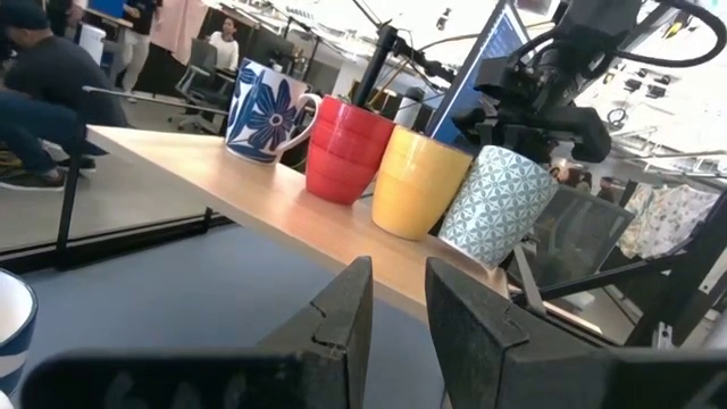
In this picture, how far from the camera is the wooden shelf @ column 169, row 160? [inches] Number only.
13.1

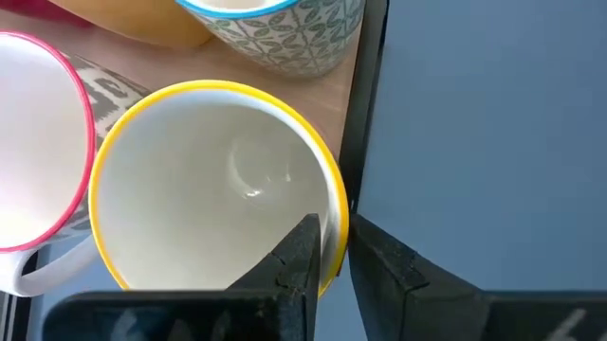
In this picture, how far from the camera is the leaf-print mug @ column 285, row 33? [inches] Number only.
4.8

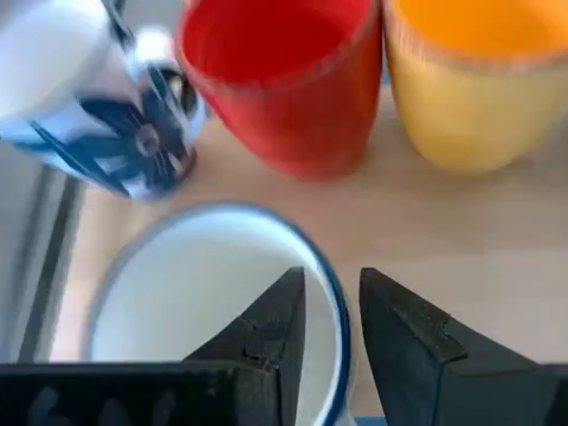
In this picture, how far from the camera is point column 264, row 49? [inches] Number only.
8.2

